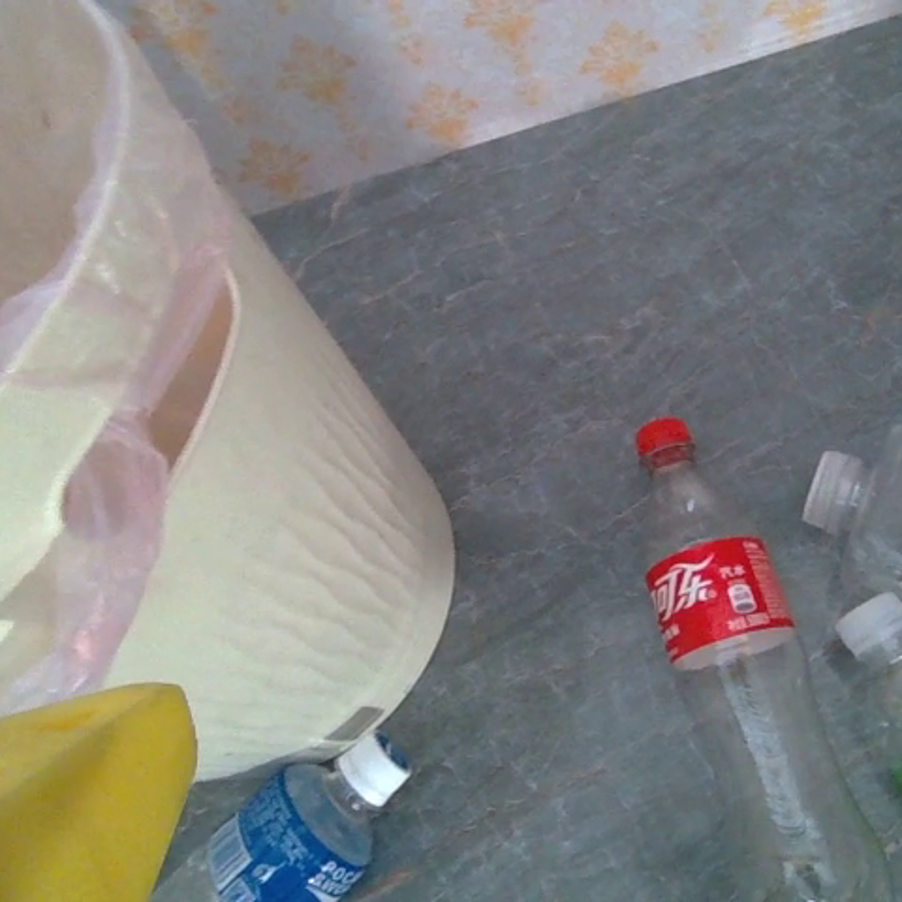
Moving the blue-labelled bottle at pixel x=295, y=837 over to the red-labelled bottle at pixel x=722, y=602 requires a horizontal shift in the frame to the right.
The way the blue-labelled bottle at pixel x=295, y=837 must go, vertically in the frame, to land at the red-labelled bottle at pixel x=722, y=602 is up.
